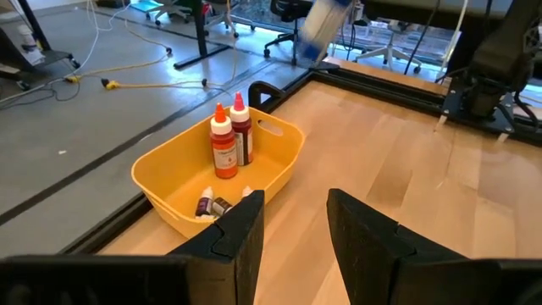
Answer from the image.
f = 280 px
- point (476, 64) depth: 49 centimetres.
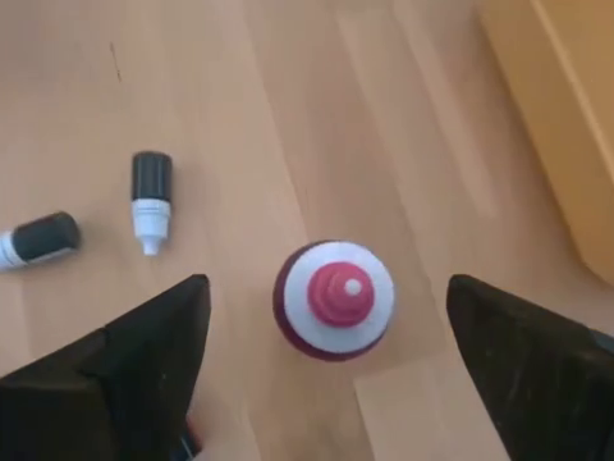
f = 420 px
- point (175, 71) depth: 22 centimetres.
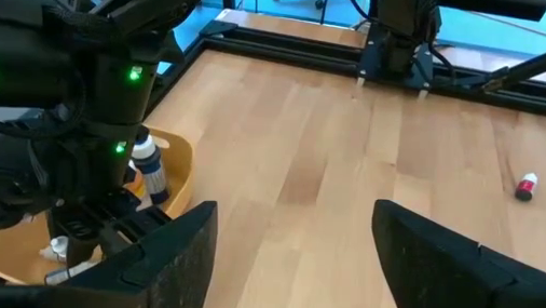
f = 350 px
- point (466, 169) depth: 49 centimetres.
